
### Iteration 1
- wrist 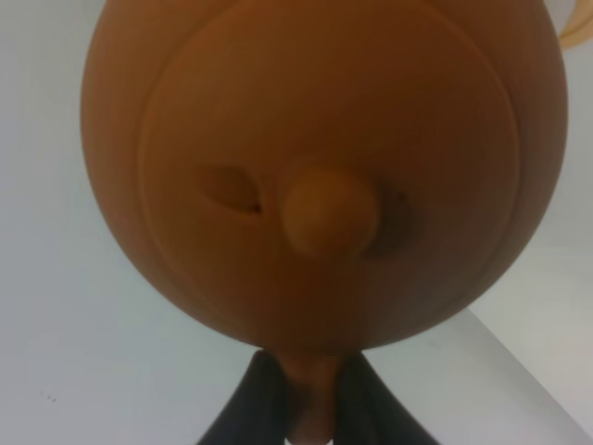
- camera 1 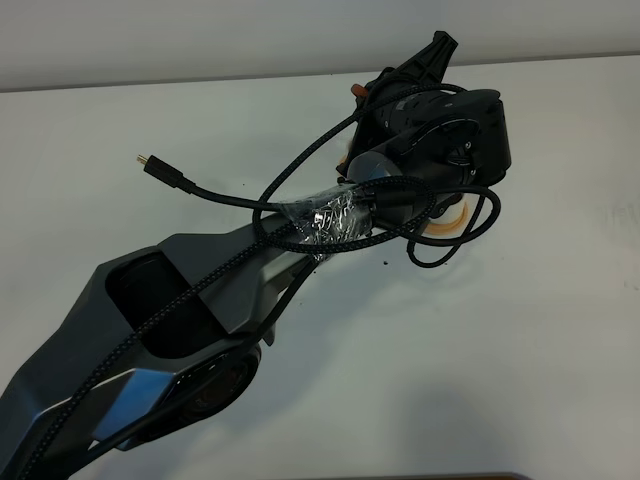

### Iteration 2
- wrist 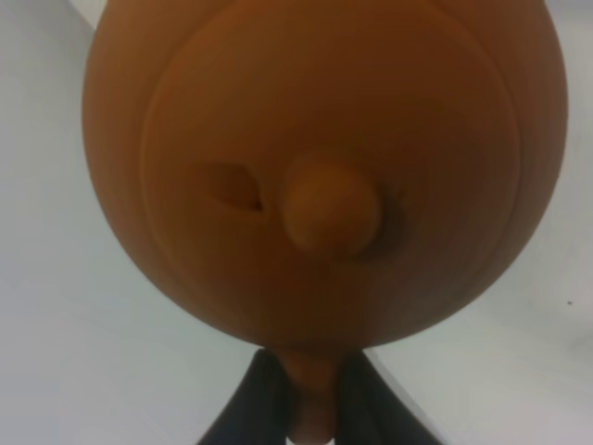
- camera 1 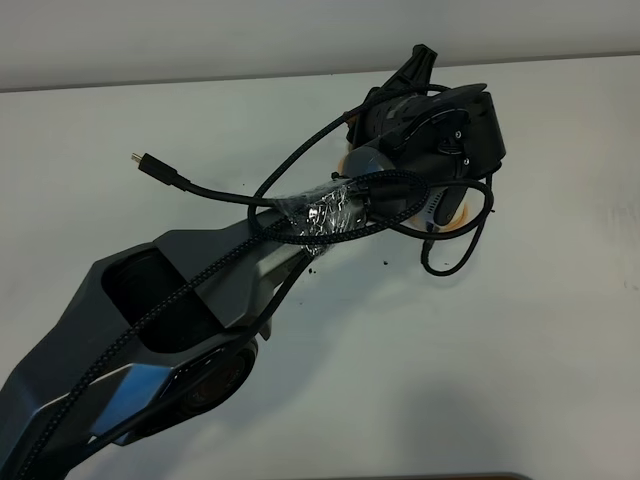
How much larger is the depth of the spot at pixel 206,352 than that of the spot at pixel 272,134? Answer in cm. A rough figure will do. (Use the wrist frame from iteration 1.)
From the camera, the spot at pixel 206,352 is more distant than the spot at pixel 272,134 by 24 cm.

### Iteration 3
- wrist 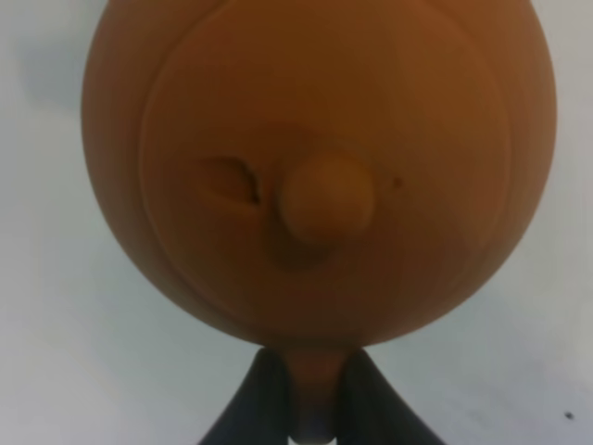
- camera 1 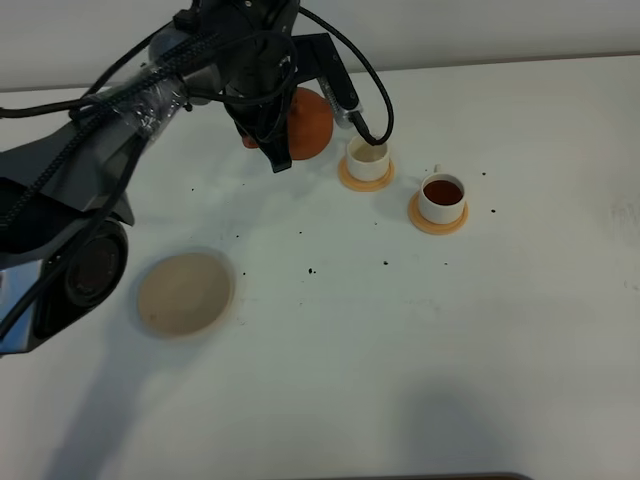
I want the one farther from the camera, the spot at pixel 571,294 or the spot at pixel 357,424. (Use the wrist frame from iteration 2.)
Depth comparison of the spot at pixel 571,294 and the spot at pixel 357,424: the farther is the spot at pixel 571,294.
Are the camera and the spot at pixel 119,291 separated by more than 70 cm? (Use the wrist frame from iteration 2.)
no
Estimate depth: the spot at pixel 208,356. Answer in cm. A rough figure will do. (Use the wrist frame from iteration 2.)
The spot at pixel 208,356 appears at a camera distance of 36 cm.
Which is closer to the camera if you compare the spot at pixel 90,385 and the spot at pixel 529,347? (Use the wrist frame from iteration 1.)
Comparing how far the spot at pixel 90,385 and the spot at pixel 529,347 are from the camera, the nearer is the spot at pixel 90,385.
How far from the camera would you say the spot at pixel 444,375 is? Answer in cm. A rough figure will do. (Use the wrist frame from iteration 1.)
Looking through the camera, the spot at pixel 444,375 is about 38 cm away.
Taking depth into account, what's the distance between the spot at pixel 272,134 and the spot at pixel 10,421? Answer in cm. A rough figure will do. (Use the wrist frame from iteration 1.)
The distance from the spot at pixel 272,134 to the spot at pixel 10,421 is 30 cm.
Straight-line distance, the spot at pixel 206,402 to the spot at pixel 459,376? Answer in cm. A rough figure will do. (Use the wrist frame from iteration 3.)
The spot at pixel 206,402 and the spot at pixel 459,376 sit about 10 cm from each other.
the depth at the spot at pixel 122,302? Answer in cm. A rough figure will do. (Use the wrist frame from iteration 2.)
From the look of it, the spot at pixel 122,302 is 32 cm from the camera.
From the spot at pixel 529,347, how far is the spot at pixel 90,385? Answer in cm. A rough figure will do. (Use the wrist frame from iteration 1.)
The estimated distance from the spot at pixel 90,385 to the spot at pixel 529,347 is 28 cm.
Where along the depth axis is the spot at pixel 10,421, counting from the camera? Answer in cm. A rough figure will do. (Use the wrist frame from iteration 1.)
The z-distance from the camera to the spot at pixel 10,421 is 31 cm.
